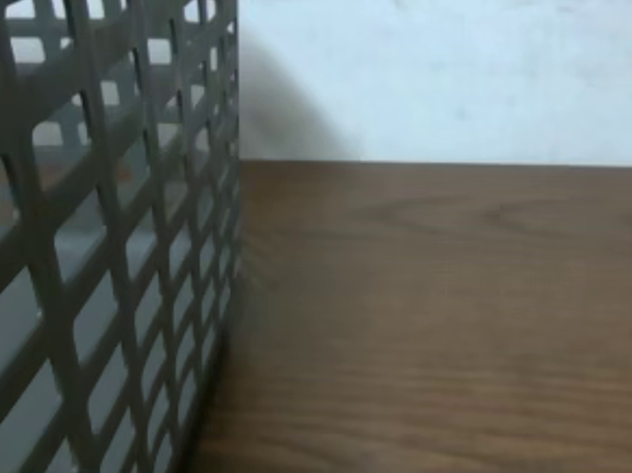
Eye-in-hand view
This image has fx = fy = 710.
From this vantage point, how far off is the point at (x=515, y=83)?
58.3 cm, roughly.
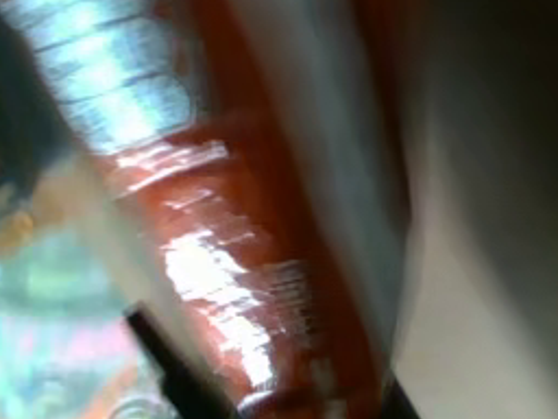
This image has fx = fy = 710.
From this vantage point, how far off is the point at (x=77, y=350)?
111.4 cm, roughly.
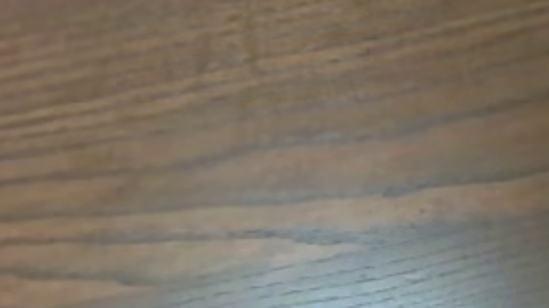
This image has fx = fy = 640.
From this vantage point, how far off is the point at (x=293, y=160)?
28.6 cm, roughly.
